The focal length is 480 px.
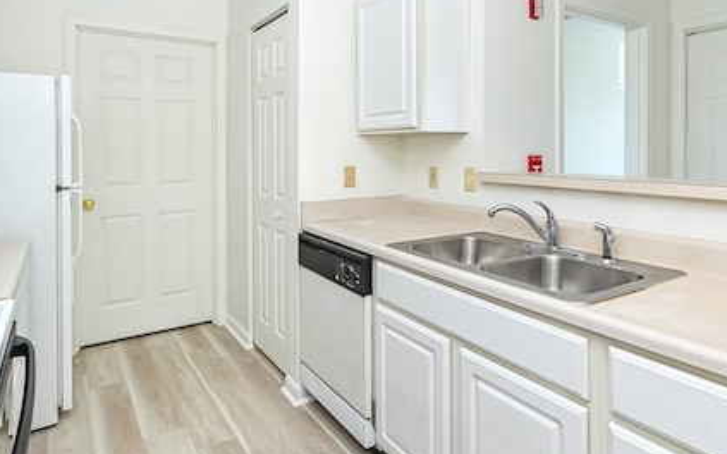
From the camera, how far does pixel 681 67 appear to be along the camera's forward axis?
306cm

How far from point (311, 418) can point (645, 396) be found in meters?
1.62

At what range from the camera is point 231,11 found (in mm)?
3095

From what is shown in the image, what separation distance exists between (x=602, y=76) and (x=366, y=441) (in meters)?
3.64

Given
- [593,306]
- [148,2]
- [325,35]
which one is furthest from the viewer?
[148,2]

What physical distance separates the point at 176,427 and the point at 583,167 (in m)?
3.59

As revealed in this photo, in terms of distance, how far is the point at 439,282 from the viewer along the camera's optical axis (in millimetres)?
1557

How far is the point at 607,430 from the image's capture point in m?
1.12

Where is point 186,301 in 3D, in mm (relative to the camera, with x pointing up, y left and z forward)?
(-512, 1247, 3351)

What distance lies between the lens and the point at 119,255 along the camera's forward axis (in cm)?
309

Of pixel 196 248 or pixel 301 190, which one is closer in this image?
pixel 301 190

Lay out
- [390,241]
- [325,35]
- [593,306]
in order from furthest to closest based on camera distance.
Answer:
1. [325,35]
2. [390,241]
3. [593,306]

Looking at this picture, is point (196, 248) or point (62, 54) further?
point (196, 248)

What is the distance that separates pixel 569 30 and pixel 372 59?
2.39 m

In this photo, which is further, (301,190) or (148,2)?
(148,2)

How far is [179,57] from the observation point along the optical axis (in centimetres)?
311

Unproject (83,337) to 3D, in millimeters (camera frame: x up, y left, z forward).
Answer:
(-689, 1773, 3014)

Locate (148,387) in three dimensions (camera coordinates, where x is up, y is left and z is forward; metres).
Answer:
(-0.84, 1.14, 2.56)

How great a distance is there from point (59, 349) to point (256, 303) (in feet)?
3.49

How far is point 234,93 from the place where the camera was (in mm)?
3092

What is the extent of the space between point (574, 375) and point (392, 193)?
165 cm

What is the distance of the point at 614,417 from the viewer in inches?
43.3

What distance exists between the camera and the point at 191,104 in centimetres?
319
